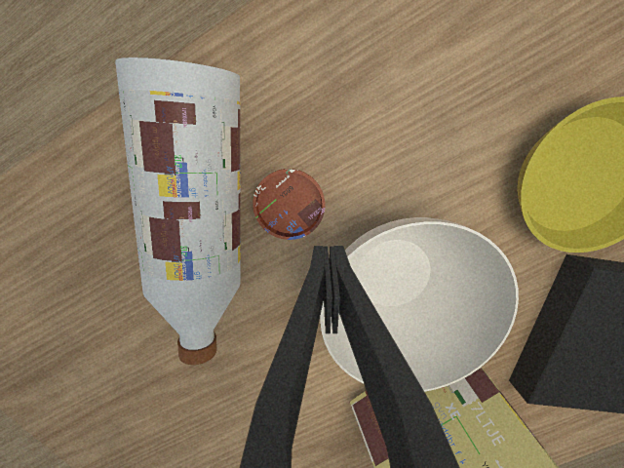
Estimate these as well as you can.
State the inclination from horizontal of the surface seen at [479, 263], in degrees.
about 64°

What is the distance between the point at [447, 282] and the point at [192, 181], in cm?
about 21.5 centimetres

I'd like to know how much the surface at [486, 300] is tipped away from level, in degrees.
about 69°

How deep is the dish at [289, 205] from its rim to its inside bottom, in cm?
about 0.8 centimetres

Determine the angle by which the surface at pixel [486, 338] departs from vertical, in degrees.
about 10°

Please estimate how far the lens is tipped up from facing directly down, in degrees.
about 19°

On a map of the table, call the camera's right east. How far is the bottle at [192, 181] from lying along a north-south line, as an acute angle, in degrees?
about 8°

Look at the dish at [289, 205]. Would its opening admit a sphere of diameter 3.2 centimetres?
yes

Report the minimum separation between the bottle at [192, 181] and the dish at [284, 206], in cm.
about 1.2 centimetres

